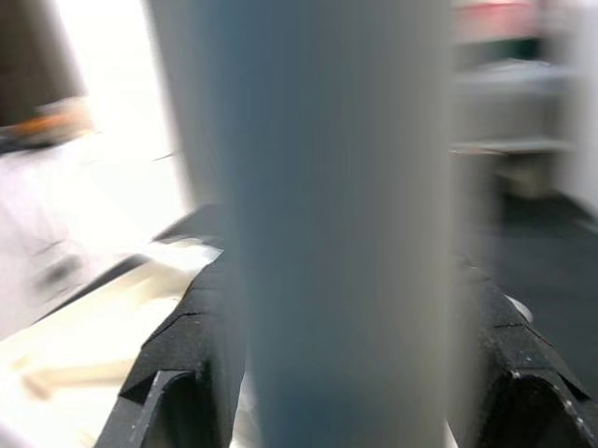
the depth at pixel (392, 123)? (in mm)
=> 52 mm
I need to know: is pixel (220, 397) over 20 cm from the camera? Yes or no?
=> no
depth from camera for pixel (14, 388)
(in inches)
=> 15.0 in
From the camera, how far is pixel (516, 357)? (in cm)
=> 6.2 cm
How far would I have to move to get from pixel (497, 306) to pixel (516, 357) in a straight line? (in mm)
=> 11 mm
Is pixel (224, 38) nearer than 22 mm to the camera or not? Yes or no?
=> no
